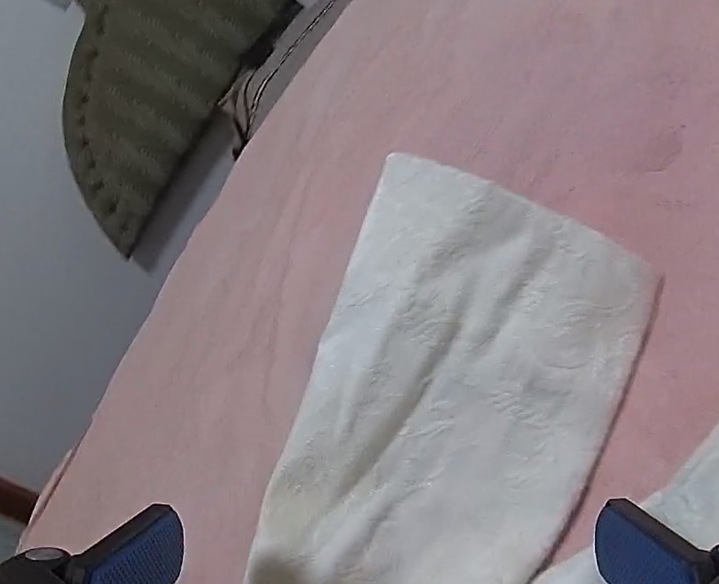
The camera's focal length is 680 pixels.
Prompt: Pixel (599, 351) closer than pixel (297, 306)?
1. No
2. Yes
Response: 2.

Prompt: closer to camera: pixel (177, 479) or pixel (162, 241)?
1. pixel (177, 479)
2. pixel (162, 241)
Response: 1.

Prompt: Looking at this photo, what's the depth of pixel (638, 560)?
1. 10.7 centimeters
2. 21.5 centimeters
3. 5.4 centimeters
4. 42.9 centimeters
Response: 1.

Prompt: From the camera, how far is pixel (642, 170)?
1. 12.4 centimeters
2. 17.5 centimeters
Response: 2.

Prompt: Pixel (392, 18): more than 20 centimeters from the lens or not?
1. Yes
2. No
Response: 1.

